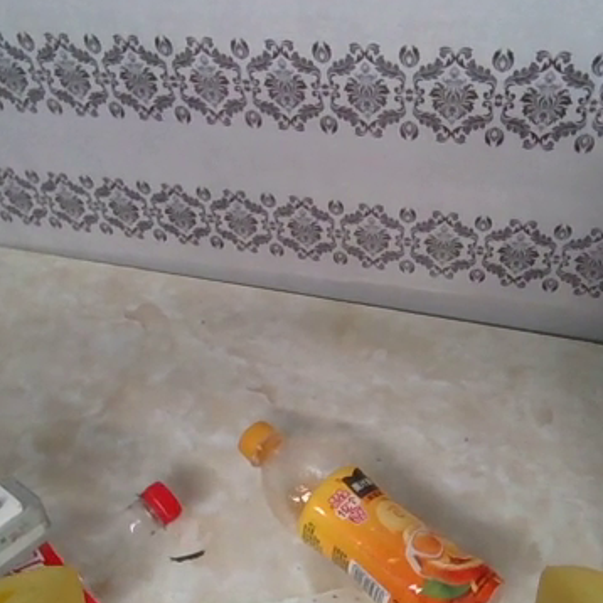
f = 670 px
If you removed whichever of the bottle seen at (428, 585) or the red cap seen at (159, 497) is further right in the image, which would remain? the red cap
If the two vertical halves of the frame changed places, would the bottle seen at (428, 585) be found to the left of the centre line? yes
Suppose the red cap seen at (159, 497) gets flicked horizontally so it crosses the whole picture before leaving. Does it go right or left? right
